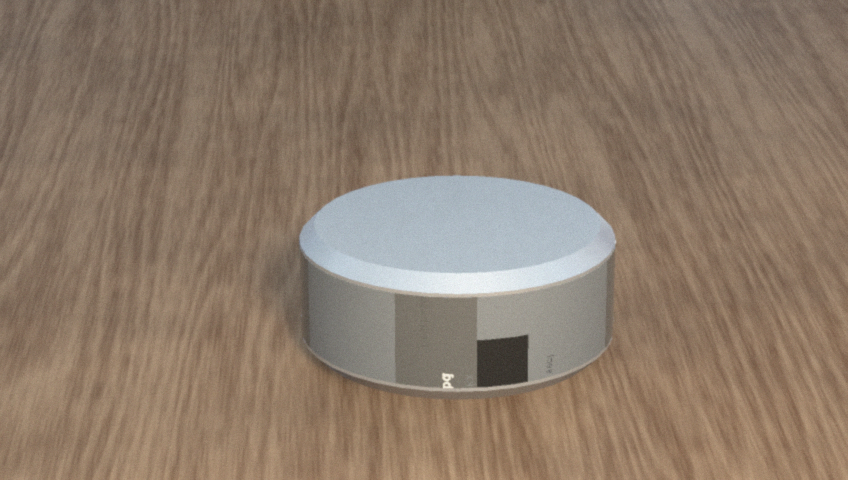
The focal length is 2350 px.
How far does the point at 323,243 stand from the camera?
61.7 cm

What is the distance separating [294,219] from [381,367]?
0.461 ft

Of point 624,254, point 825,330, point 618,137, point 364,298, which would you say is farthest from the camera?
point 618,137

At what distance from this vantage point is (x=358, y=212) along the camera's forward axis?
0.638 m

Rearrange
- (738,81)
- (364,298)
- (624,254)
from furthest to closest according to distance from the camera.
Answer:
1. (738,81)
2. (624,254)
3. (364,298)

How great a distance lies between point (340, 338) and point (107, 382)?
0.207 ft

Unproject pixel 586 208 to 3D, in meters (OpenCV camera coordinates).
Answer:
(0.044, -0.009, 0.641)

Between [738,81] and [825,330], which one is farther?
[738,81]

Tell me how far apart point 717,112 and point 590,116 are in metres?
0.046

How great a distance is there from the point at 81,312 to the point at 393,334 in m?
0.110

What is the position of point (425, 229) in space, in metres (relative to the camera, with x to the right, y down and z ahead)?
(0.000, -0.003, 0.626)

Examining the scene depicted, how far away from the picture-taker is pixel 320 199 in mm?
754

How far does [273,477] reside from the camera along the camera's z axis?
0.565 metres

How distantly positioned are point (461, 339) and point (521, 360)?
1.7 cm

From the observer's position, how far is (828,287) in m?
0.681

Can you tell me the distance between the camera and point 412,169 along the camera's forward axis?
2.567 feet

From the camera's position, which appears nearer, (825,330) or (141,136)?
(825,330)

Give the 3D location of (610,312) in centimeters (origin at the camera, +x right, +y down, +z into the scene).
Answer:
(5.0, 1.9, 62.8)

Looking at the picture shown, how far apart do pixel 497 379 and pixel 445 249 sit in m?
0.037

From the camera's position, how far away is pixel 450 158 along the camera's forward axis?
0.793 meters

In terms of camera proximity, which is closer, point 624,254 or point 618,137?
point 624,254

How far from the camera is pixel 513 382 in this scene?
604 mm

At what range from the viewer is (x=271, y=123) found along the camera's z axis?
83.1 cm
